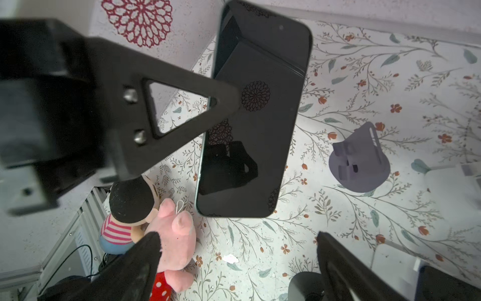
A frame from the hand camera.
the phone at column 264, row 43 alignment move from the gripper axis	Right by 0.8 inches, up by 3.7 inches.
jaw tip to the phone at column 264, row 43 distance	4.7 inches.
